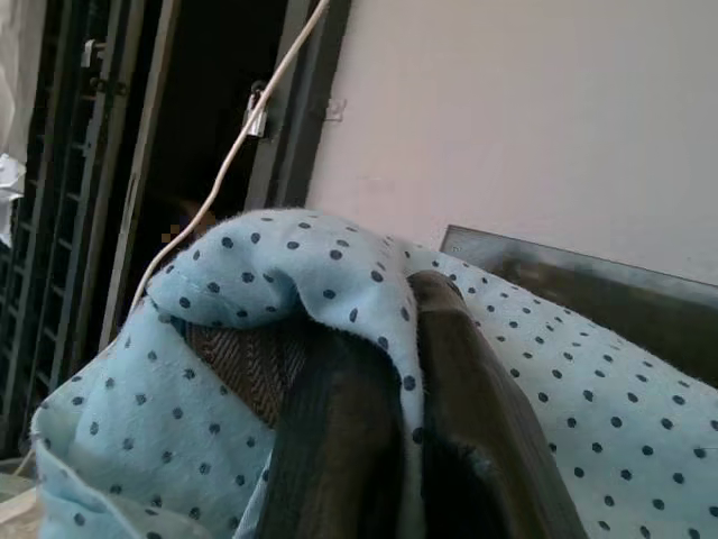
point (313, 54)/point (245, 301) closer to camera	point (245, 301)
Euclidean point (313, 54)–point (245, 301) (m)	0.717
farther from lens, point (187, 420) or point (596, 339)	point (596, 339)
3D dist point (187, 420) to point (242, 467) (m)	0.013
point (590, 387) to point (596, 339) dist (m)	0.015
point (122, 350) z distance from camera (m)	0.083
